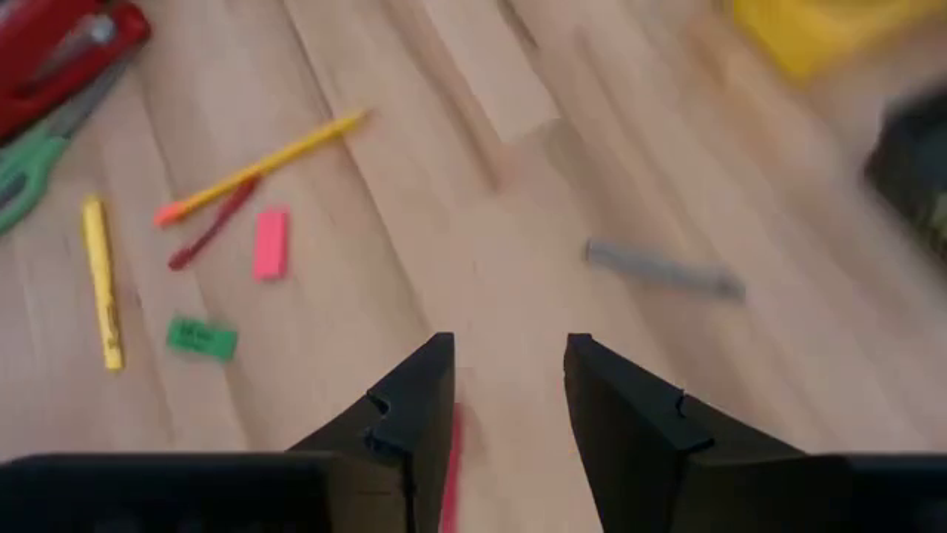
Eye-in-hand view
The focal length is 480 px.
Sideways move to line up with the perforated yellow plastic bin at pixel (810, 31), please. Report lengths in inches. 7.6 in right
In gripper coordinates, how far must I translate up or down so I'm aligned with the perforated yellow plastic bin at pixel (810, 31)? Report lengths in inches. 3.5 in up
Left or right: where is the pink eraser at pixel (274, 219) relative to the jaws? left
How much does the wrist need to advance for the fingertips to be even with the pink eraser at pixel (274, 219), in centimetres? roughly 22.2 cm
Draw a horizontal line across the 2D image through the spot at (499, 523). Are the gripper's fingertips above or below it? above
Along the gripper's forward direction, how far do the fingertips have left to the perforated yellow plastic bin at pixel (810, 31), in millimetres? roughly 220 mm
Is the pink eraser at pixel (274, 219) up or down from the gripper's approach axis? down
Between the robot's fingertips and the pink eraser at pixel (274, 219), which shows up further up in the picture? the pink eraser at pixel (274, 219)
